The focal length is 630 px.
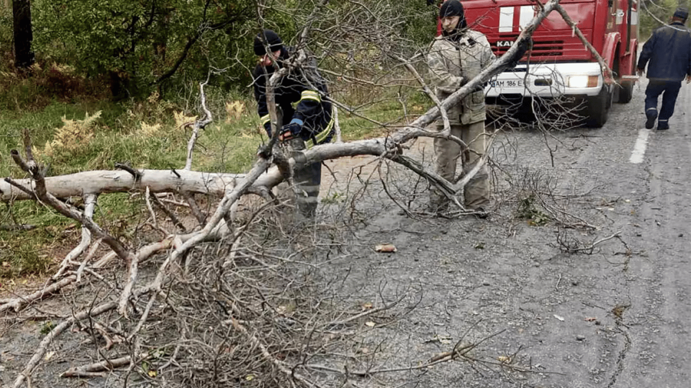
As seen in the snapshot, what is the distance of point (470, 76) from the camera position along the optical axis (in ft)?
18.5

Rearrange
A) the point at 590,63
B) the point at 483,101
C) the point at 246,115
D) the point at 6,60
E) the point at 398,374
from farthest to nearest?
the point at 6,60, the point at 246,115, the point at 590,63, the point at 483,101, the point at 398,374

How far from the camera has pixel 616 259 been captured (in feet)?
15.2

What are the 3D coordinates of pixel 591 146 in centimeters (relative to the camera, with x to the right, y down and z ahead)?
(335, -65, 858)

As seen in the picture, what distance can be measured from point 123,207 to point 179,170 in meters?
1.56

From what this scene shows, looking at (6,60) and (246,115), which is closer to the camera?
(246,115)

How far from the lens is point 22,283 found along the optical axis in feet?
15.2

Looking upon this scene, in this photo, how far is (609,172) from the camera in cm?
708

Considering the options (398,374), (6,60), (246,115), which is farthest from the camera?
(6,60)

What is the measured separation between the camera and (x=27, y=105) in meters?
12.1

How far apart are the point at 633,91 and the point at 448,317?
12401mm

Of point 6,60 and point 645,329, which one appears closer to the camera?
point 645,329

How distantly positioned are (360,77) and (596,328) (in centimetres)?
329

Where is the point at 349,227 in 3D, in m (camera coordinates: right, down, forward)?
(0.04, 0.28, 5.35)

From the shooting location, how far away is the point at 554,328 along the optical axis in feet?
12.1

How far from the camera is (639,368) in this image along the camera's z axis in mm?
3238

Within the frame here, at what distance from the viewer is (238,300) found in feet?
10.3

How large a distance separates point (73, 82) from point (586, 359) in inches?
485

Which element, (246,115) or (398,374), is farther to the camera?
(246,115)

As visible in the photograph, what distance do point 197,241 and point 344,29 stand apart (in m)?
2.17

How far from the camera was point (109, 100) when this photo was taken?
39.7 ft

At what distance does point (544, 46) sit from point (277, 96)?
198 inches

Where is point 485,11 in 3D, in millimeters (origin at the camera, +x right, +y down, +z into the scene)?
(2018, -2639, 9094)
